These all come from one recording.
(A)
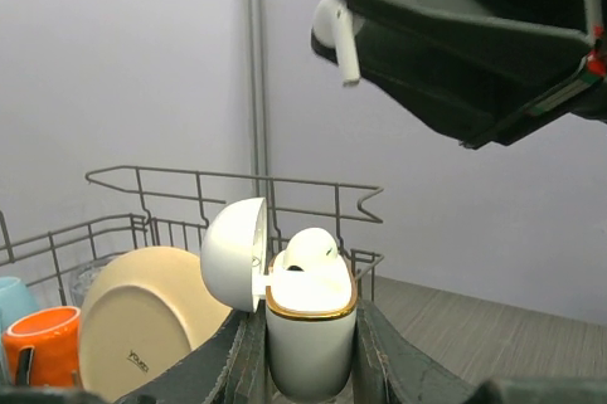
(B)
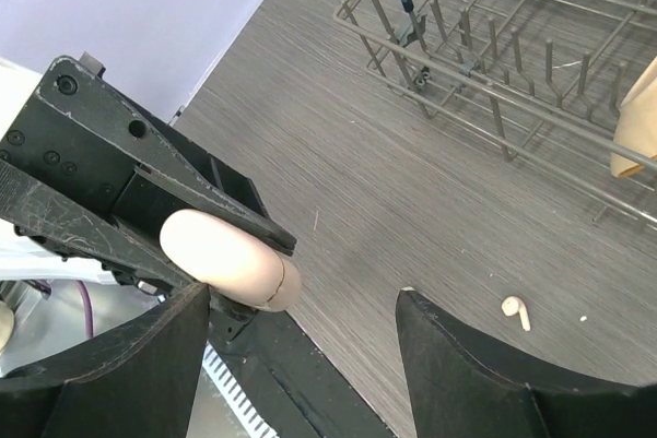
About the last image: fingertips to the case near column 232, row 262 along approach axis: 0.7 cm
